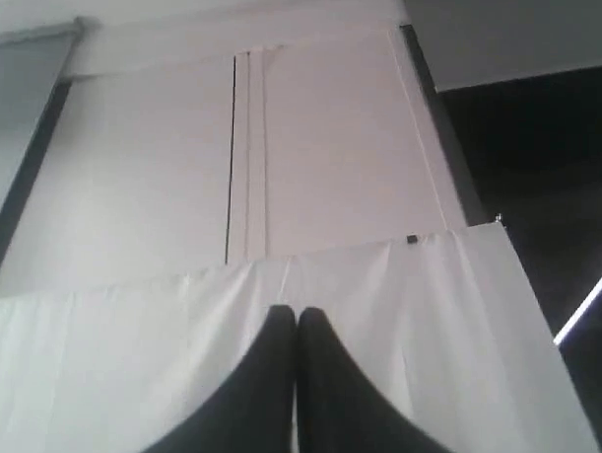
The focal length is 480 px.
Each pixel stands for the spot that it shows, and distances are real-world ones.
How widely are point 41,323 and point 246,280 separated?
288 millimetres

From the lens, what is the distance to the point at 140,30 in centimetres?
110.5

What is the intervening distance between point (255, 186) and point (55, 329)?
0.345 meters

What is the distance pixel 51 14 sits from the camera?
3.547 feet

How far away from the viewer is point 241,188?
770 millimetres

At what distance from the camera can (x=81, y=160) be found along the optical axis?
86.5 centimetres

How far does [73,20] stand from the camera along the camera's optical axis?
3.595 ft

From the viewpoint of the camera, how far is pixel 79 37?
111.8 centimetres

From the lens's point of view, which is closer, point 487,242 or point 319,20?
point 487,242

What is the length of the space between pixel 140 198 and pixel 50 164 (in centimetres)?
21.6

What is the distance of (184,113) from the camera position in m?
0.904

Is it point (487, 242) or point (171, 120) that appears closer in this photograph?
point (487, 242)

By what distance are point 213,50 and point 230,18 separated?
13.0 centimetres

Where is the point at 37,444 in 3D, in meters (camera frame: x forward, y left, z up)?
(0.572, 0.303, -0.251)

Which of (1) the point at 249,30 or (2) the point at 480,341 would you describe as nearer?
(2) the point at 480,341

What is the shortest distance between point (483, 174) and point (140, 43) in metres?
0.786

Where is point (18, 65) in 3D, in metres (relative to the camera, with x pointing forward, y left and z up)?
(1.054, 0.619, 0.352)

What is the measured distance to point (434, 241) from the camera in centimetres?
65.7

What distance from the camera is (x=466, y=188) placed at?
710mm

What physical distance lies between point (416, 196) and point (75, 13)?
2.913 feet

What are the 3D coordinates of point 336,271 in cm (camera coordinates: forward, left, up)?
(65.1, -4.7, -6.0)
